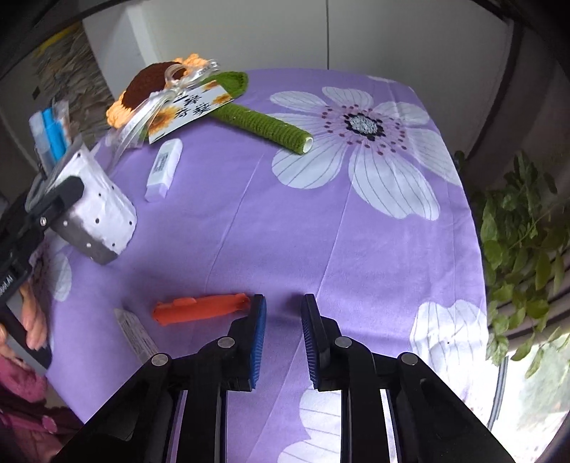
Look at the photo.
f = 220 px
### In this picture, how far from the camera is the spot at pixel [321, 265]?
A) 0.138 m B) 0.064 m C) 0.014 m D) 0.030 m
A

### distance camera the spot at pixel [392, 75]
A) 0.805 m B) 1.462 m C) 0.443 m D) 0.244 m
C

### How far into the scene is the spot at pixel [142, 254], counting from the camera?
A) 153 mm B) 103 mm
A

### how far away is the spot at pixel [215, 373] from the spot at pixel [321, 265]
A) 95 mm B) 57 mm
A

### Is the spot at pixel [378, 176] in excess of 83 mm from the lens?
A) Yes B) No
A

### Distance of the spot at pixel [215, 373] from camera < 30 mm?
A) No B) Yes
A

